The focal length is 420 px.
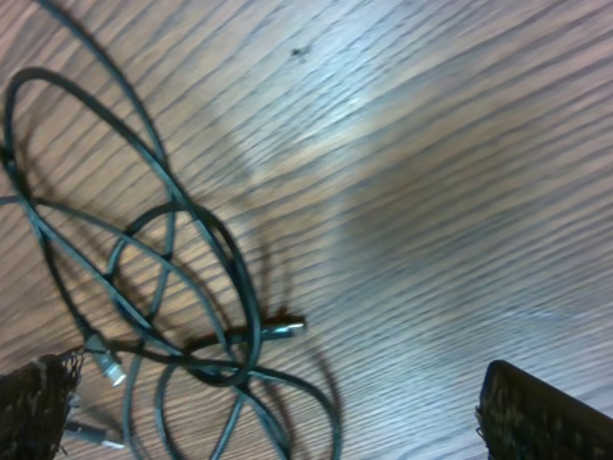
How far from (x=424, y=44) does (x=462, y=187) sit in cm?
6.0

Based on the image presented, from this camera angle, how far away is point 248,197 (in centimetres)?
19.7

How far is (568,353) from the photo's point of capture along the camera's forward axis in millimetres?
191

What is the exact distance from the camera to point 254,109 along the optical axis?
18.5 cm

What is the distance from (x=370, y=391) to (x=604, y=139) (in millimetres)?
152

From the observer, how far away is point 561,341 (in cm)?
19.0

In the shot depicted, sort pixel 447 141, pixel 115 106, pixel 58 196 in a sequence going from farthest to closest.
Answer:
pixel 58 196 → pixel 115 106 → pixel 447 141

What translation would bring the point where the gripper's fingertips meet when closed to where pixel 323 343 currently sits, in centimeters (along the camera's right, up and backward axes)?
(1.4, -2.3, -11.7)

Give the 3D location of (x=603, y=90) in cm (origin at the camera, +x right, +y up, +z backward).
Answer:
(11.1, 5.2, -16.0)

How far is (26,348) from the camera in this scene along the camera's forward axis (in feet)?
0.823

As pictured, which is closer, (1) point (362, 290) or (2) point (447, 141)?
(2) point (447, 141)

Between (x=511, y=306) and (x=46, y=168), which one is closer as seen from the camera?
(x=511, y=306)

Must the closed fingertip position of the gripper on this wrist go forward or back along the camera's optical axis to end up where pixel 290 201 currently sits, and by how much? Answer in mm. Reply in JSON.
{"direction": "forward", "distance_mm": 99}

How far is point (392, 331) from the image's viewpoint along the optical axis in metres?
0.203

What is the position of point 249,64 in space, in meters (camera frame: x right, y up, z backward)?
(-0.025, 0.072, -0.180)

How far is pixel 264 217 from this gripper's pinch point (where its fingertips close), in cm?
11.2

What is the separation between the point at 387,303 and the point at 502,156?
0.081 meters

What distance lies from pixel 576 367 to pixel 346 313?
10.4 cm

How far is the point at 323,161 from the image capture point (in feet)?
0.610

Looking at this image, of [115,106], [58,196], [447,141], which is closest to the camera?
[447,141]

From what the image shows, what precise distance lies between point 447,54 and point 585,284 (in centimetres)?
11.3

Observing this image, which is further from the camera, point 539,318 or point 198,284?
point 198,284

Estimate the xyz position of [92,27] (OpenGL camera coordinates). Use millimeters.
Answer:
(-100, 95, -187)

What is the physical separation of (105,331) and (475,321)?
0.200m

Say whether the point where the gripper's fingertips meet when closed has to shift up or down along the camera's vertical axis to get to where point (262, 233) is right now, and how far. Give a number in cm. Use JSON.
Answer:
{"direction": "up", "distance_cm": 3.3}

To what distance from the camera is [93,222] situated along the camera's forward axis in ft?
0.700

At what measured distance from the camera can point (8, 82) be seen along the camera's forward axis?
0.202 metres
